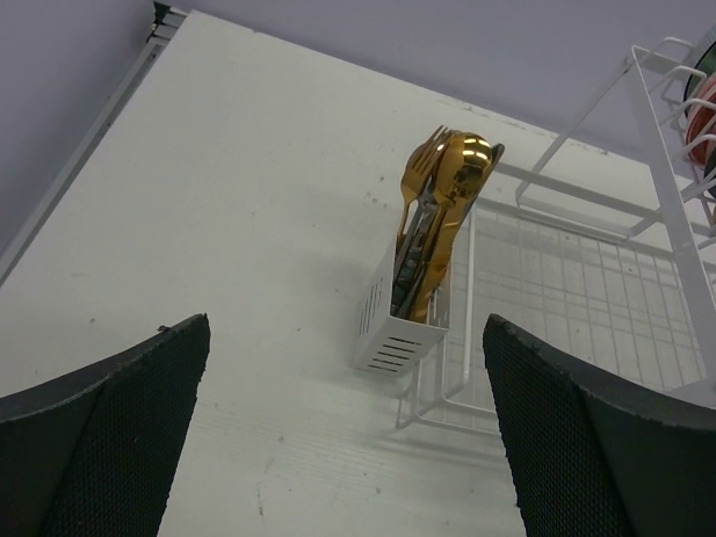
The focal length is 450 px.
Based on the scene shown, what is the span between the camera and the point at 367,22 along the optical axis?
0.62 metres

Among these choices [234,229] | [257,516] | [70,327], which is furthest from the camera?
[234,229]

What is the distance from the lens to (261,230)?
1.578ft

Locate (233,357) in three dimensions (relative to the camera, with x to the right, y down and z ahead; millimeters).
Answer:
(-111, 80, 406)

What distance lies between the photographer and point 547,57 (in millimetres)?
617

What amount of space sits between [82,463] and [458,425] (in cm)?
38.3

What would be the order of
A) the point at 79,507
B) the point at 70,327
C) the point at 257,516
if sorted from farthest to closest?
the point at 70,327, the point at 257,516, the point at 79,507

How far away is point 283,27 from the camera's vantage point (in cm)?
64.2

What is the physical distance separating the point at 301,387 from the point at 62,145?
0.38m

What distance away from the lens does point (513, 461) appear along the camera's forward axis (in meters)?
0.12

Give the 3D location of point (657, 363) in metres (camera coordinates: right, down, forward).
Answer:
(0.350, 0.111, 0.517)

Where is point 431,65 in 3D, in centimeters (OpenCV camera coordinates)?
(10.6, -29.5, 65.5)

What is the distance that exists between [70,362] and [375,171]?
1.239 ft

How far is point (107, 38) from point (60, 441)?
617 mm

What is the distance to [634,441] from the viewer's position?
0.06 m

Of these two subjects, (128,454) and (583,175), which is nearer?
(128,454)

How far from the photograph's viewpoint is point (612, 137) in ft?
2.31

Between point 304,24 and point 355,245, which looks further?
point 304,24

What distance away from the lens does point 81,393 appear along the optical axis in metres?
0.09

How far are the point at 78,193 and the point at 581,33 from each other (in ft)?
2.08

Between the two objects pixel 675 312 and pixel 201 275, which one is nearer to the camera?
pixel 201 275

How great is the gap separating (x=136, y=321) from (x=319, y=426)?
18.7cm

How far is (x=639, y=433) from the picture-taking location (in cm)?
5.9
